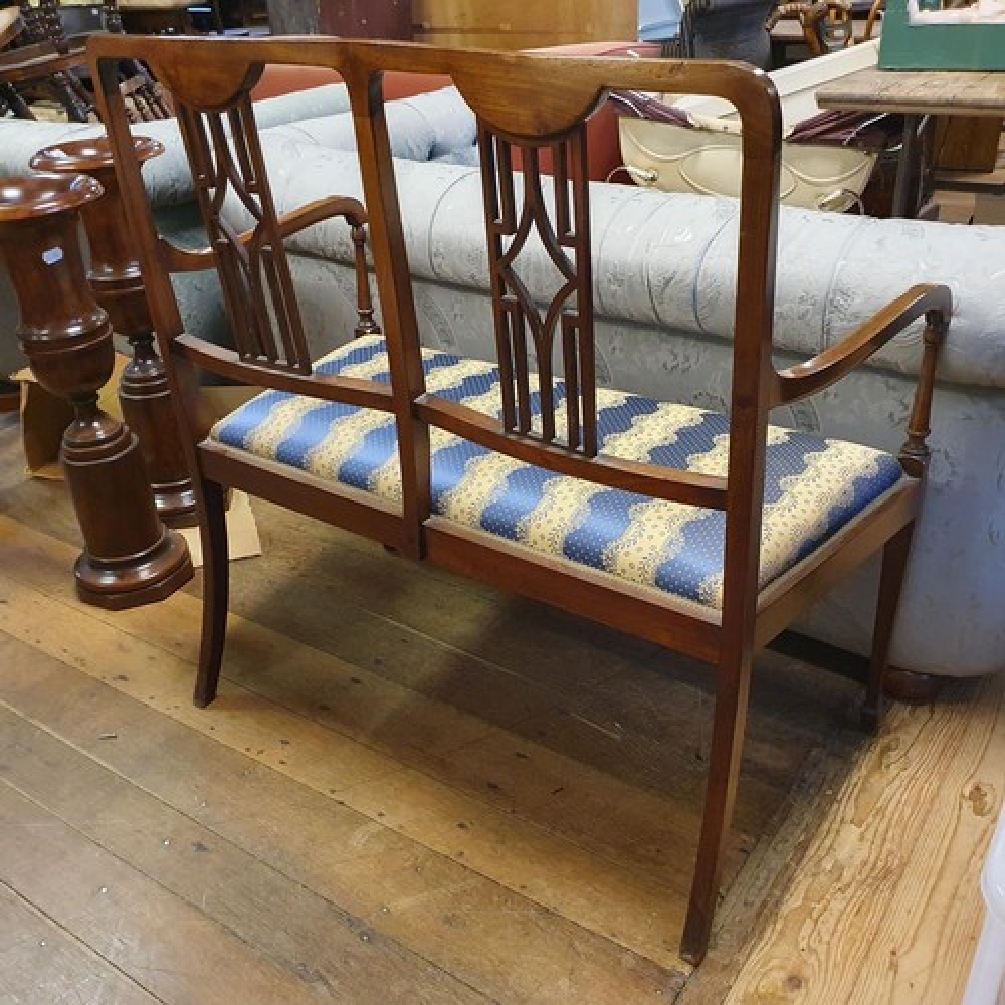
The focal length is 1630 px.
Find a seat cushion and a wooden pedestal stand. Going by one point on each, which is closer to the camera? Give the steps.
Seat cushion: pixel (559, 499), depth ≈ 219.1 cm
Wooden pedestal stand: pixel (129, 322), depth ≈ 308.2 cm
Comparison: 219.1 < 308.2
Closer to the camera: seat cushion
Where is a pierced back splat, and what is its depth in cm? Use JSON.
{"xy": [563, 304], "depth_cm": 196.4}
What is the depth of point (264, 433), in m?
2.453
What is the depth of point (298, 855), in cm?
240.9
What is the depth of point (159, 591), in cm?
304.5
